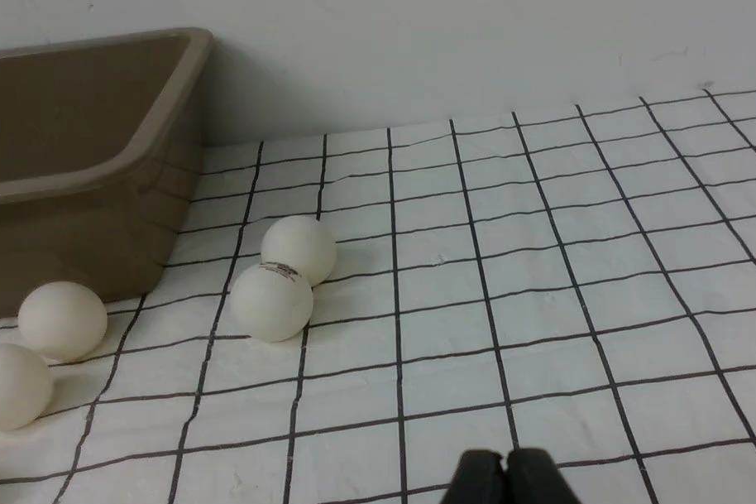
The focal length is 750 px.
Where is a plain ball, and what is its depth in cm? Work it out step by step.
Location: (2, 379)
Opposite edges: (2, 343), (2, 430)
Apparent size = 430 - 343 = 87 px
True size ≈ 4.0 cm
Distance = focal length × true size / apparent size = 750 × 4.0 / 87 = 34.5 cm
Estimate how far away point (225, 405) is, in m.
0.352
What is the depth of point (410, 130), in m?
0.578
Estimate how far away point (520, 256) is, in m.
0.427
